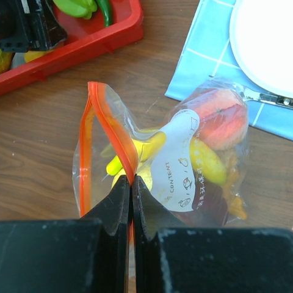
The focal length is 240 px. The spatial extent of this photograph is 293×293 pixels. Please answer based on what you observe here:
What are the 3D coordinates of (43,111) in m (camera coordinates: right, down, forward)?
(-0.201, -0.067, 0.458)

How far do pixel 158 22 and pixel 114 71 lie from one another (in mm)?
109

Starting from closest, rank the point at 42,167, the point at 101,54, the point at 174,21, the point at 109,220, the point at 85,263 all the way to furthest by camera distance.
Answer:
the point at 85,263 < the point at 109,220 < the point at 174,21 < the point at 101,54 < the point at 42,167

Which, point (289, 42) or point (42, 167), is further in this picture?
point (42, 167)

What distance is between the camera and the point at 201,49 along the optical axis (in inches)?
14.80

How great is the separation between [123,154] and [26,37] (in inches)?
11.42

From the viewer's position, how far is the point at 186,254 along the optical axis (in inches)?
1.22

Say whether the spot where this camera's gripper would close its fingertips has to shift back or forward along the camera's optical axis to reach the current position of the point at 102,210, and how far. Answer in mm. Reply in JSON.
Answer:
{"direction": "back", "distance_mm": 61}

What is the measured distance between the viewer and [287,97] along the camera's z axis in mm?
340

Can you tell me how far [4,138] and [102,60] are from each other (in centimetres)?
26.5

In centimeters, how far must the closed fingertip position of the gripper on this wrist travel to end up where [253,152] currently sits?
26.9

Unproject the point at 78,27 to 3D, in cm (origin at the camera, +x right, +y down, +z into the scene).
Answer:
(-12.5, -21.7, 43.2)

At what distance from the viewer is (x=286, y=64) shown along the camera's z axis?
0.34m

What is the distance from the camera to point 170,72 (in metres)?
0.39

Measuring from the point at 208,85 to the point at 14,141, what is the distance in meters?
0.39

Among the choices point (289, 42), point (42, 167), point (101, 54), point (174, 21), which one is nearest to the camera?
point (289, 42)

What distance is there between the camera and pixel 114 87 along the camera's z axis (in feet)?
1.37

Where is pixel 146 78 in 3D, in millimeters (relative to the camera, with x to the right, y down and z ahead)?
(-1, -113, 404)

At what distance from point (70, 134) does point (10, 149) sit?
0.15 m

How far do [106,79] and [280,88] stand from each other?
27.0 centimetres

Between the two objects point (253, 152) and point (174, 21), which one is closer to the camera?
point (253, 152)

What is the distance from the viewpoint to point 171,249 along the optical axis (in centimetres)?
3.1

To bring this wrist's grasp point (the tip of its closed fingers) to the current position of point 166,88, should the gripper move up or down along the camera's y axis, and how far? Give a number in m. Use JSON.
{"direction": "up", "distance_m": 0.114}

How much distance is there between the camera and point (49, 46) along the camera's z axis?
1.125 ft

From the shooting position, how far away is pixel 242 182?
1.197ft

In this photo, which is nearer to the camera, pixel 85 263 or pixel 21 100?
pixel 85 263

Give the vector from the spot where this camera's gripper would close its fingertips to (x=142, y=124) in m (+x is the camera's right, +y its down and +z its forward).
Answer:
(0.003, -0.056, 0.255)
